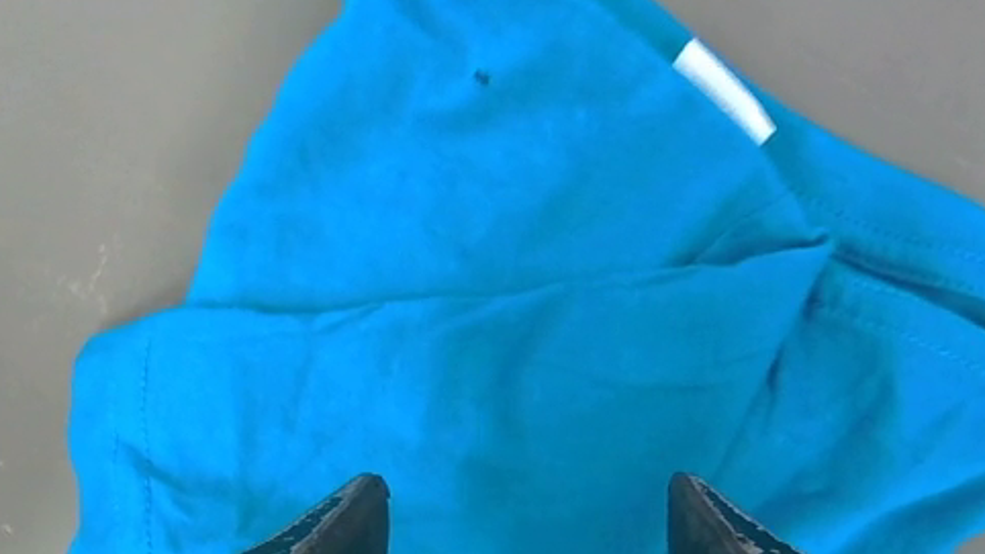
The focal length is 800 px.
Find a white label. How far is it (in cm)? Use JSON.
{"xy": [697, 62], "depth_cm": 15.3}
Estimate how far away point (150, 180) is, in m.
0.18
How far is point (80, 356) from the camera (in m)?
0.17
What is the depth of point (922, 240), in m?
0.16
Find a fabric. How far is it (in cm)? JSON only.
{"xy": [507, 277], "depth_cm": 16.0}
